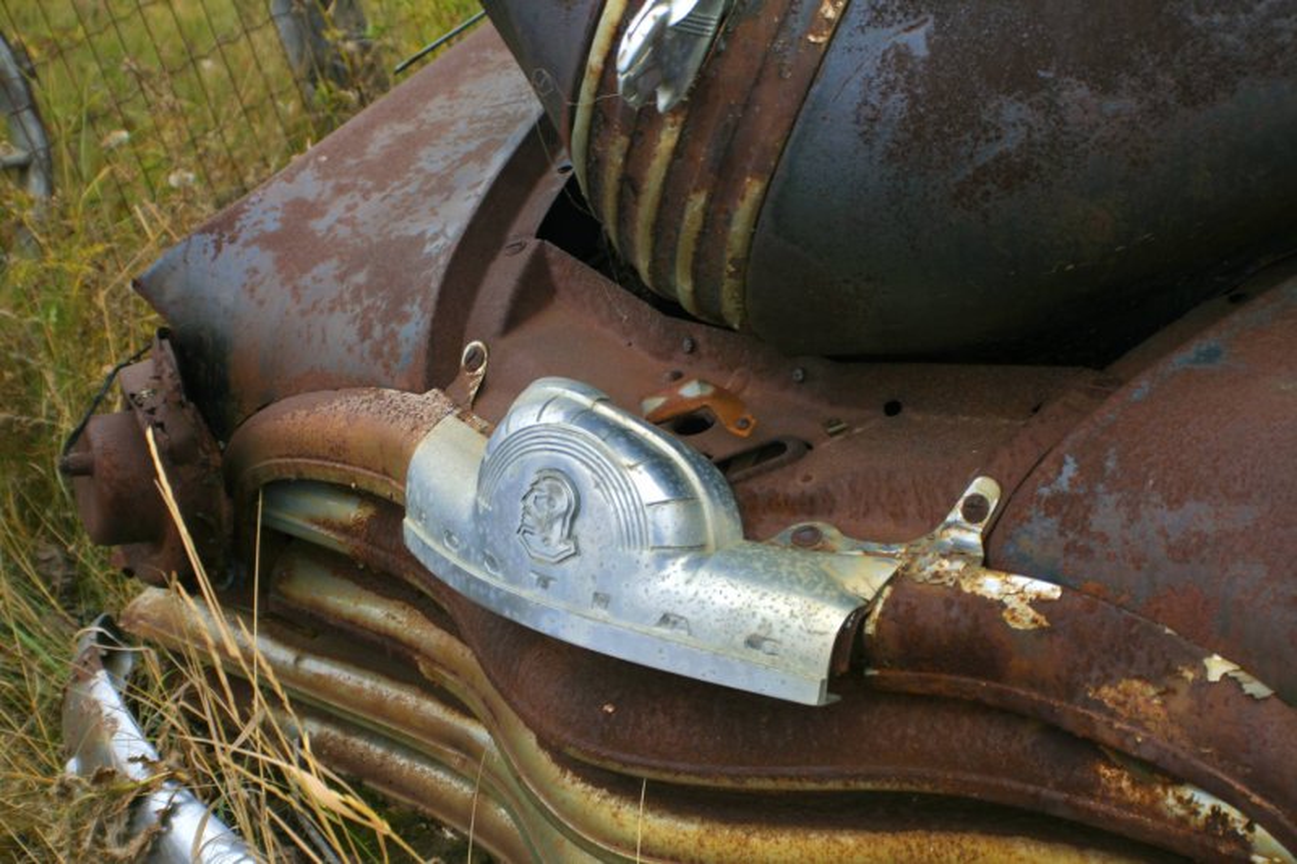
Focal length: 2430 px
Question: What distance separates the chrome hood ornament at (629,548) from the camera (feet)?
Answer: 6.1 feet.

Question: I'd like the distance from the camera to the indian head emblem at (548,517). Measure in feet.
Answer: 6.2 feet.

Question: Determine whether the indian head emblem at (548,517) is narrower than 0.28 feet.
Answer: Yes.

